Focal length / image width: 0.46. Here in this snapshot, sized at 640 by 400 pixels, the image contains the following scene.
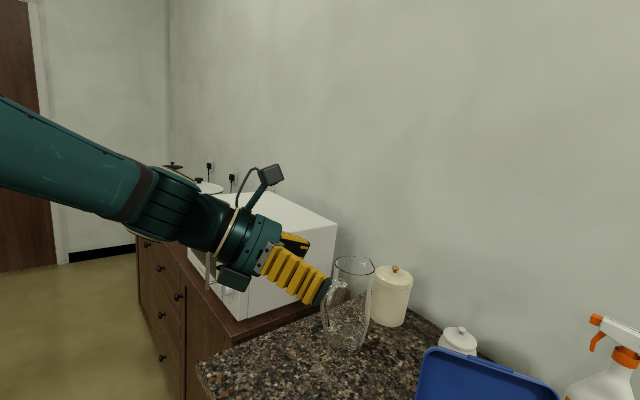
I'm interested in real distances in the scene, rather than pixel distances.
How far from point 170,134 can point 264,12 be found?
184.1cm

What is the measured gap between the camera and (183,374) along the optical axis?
1.318m

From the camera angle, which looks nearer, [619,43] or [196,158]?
[619,43]

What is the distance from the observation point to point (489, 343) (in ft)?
2.600

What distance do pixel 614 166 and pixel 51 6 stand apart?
3231 millimetres

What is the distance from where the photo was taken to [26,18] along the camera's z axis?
2116 millimetres

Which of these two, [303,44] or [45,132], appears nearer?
[45,132]

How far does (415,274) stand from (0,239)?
3.082 metres

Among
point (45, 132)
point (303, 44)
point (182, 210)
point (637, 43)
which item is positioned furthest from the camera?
point (303, 44)

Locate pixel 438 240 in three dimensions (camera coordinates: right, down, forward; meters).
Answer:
(0.342, 0.117, 0.879)

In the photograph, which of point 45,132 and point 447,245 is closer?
point 45,132

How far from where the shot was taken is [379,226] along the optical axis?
1.042 metres

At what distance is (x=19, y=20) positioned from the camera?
6.883 ft

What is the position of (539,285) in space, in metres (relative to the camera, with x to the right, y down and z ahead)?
(0.503, 0.196, 0.697)

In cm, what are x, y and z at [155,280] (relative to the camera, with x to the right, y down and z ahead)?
(-87.2, 42.7, 161.3)

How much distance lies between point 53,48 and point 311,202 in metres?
2.410

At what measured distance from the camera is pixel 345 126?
112.8 cm

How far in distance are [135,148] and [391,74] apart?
2597mm

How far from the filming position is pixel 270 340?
0.764 metres

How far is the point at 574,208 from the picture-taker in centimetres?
63.9

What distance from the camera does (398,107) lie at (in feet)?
3.107

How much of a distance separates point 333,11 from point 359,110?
0.399 m

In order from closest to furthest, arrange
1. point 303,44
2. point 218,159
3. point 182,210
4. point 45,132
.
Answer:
point 45,132
point 182,210
point 303,44
point 218,159
